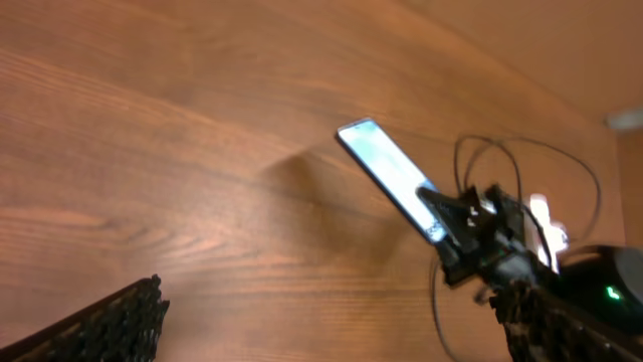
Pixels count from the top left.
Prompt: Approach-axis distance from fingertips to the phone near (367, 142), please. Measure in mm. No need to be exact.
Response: Roughly 288 mm ahead of the tips.

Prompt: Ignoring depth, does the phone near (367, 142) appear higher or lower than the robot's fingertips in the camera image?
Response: In the camera image, the phone near (367, 142) appears higher than the robot's fingertips.

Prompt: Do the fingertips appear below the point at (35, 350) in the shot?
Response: No.

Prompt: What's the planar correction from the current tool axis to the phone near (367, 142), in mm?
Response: Move the gripper 51 mm right and 52 mm down.

